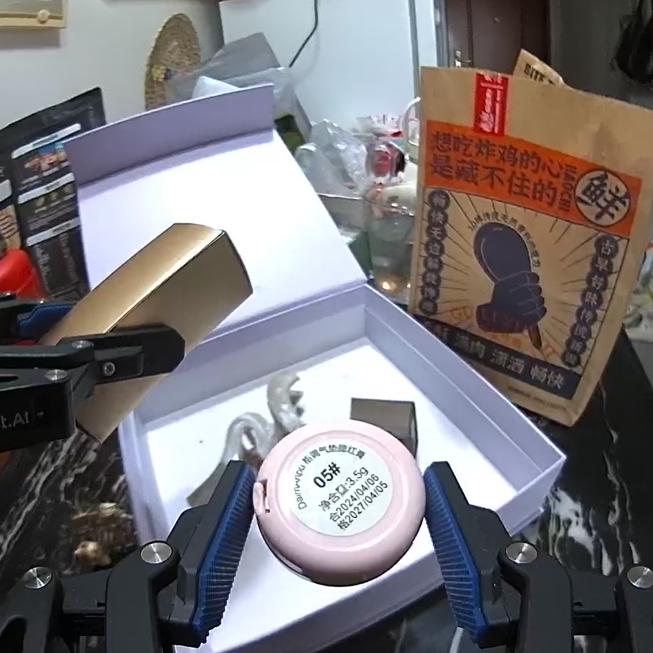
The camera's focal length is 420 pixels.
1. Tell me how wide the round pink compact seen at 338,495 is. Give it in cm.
4.6 cm
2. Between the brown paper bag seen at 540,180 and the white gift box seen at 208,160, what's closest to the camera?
The brown paper bag
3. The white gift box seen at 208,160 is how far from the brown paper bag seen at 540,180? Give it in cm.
31.1 cm
